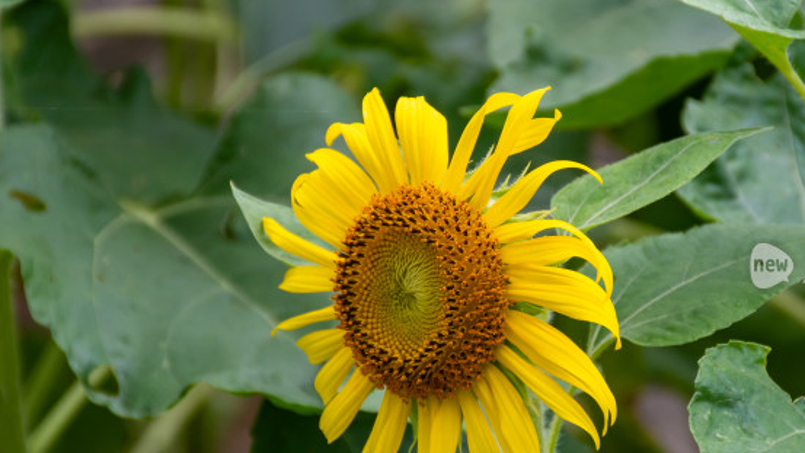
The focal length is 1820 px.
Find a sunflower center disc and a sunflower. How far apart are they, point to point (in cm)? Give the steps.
Sunflower center disc: at (421, 292), depth ≈ 58.3 cm
Sunflower: at (443, 294), depth ≈ 57.7 cm
Offset in the image plane ≈ 0.7 cm
Depth offset = 58.3 − 57.7 = 0.6 cm
Distance = √(offset in the image plane² + depth offset²) = √(0.7² + 0.6²) = 0.9 cm
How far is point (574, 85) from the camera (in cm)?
82.7
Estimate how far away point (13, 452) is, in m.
0.83
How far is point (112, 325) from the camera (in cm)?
72.9
